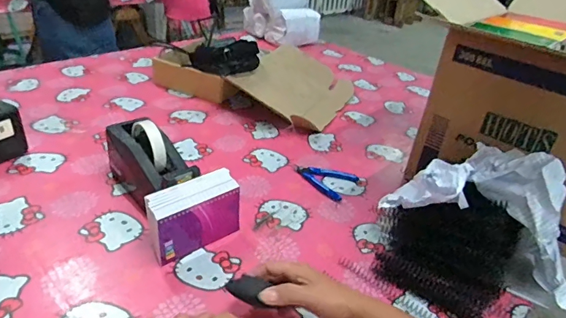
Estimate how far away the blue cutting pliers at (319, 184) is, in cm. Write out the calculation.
Edges: (295, 169), (360, 182)
Actual span across the view ≈ 12.4 cm
Span in pixels = sqrt((360 - 295)^2 + (182 - 169)^2) = 66 px
Focal length ≈ 420 px
Distance = focal length * actual span / span in pixels = 420 * 12.4 / 66 = 78.9 cm
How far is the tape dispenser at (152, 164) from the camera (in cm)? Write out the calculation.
Edges: (111, 124), (167, 188)
Actual span across the view ≈ 13.6 cm
Span in pixels = sqrt((167 - 111)^2 + (188 - 124)^2) = 85 px
Distance = focal length * actual span / span in pixels = 420 * 13.6 / 85 = 67.2 cm
